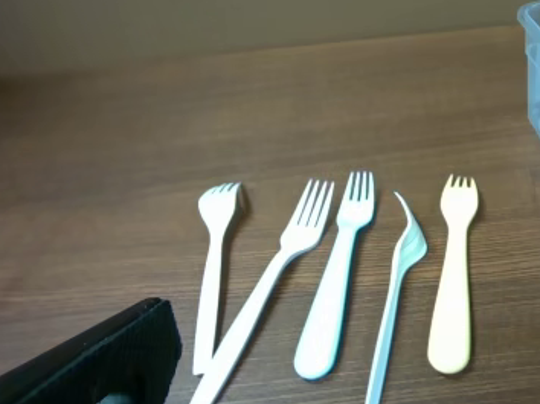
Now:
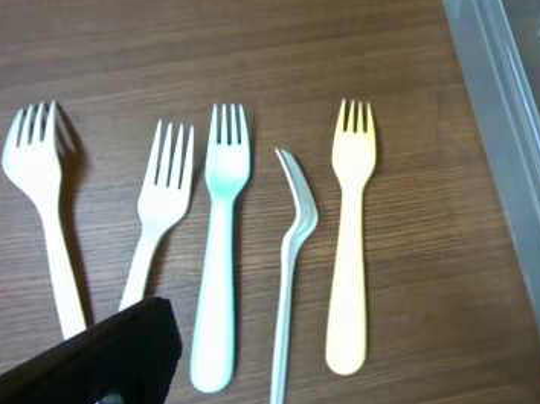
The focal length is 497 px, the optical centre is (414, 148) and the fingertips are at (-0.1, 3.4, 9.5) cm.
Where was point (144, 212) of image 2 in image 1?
[283, 242]
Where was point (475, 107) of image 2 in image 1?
out of view
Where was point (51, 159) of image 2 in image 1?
[230, 202]
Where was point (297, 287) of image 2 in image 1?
[404, 299]
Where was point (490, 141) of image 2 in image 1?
out of view
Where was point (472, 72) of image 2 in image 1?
out of view
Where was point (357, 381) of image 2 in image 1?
[462, 388]
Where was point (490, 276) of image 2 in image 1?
out of view
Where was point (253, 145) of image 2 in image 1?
[377, 203]
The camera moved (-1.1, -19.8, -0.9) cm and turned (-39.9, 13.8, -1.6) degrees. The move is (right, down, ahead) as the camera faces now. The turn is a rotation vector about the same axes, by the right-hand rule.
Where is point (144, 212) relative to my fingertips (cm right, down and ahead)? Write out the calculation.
In image 1: (283, 242)
Lens distortion: small
Corrected for the turn = (283, 242) rotated by (39.9, -13.8, 1.6) degrees = (112, -149)
Disparity in y = -149 - 212 = -361 px
Pixels from centre = -149 - 148 = -297 px
Depth = (focal length * move down - pixels from centre * move ahead) / disparity = (497 * (-19.8) - (-297) * (-0.9)) / (-361) = (-9840.6 - 267.3) / (-361) = -10107.9 / (-361) = 28.0 cm
Right of the camera: about -15.4 cm
Down from the camera: about 3.7 cm
From the fingertips = (right, down, depth) - fingertips = (-15.4, 3.7, 28.0) - (-0.1, 3.4, 9.5) = (-15.3, 0.3, 18.5) cm
Between the fingers? no
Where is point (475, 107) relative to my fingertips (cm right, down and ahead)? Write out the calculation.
In image 1: out of view, so can't triangulate
Estimated depth: about 31.6 cm
Right of the camera = (x - centre x) * depth / focal length = (475 - 414) * 31.6 / 497 = 3.9 cm
Down from the camera = (y - centre y) * depth / focal length = (107 - 148) * 31.6 / 497 = -2.6 cm
From the fingertips = (right, down, depth) - fingertips = (3.9, -2.6, 31.6) - (-0.1, 3.4, 9.5) = (4.0, -6.0, 22.1) cm
Between the fingers? no
